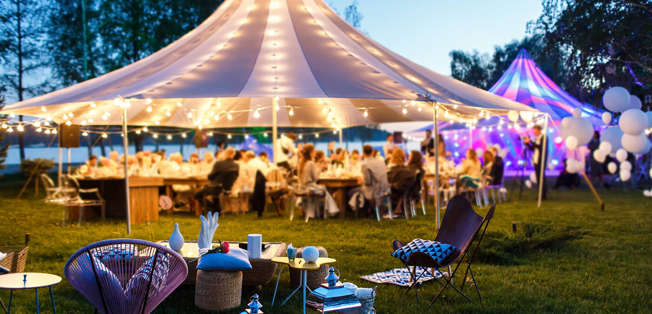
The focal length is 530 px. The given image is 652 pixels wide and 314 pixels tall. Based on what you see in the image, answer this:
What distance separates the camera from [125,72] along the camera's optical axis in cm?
676

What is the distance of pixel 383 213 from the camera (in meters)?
8.88

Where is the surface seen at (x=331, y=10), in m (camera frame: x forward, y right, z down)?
(7.81, 0.09, -2.17)

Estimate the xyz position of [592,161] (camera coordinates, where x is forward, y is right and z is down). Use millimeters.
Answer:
(13930, 7012, 110)

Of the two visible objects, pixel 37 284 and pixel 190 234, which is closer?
pixel 37 284

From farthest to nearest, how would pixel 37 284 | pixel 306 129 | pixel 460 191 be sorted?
1. pixel 306 129
2. pixel 460 191
3. pixel 37 284

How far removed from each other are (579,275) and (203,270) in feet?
11.0

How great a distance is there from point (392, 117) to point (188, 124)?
4529mm

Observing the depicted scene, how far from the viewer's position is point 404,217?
28.4 ft

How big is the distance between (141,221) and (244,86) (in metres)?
3.61

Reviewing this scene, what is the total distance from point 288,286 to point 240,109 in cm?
708

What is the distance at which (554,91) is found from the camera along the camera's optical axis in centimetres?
1100

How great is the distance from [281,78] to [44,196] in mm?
10487

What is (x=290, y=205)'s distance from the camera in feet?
30.1

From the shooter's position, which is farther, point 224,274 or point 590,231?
point 590,231

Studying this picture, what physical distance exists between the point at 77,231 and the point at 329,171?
4.30 meters

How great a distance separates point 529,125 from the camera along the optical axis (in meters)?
14.6

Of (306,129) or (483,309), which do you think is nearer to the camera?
(483,309)

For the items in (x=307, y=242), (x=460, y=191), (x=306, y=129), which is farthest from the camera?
(x=306, y=129)

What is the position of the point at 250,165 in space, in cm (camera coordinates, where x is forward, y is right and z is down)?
(941, -135, 16)

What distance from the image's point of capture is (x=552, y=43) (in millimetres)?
10688

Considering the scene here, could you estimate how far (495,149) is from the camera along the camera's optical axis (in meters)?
10.9

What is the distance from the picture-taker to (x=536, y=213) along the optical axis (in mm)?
9109
